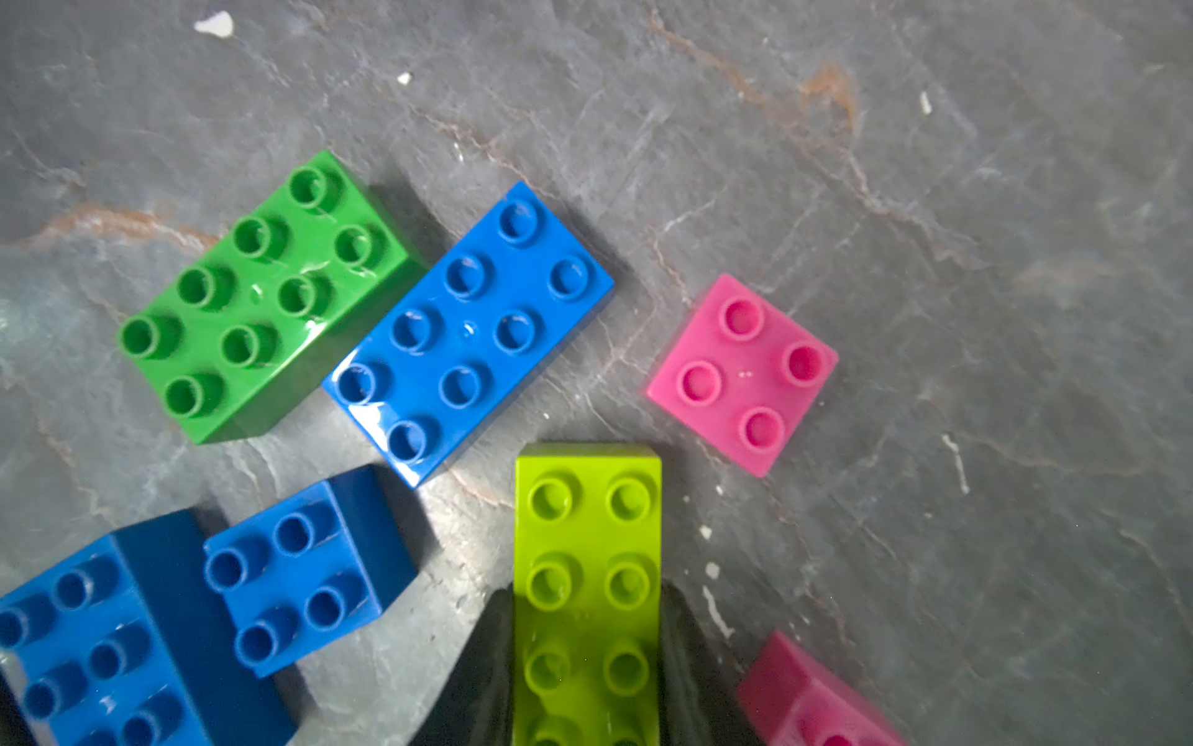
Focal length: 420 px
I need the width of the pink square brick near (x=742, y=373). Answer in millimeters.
about 32 mm
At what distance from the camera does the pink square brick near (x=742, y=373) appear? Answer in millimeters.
about 92 mm
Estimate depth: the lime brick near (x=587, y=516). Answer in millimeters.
about 89 mm
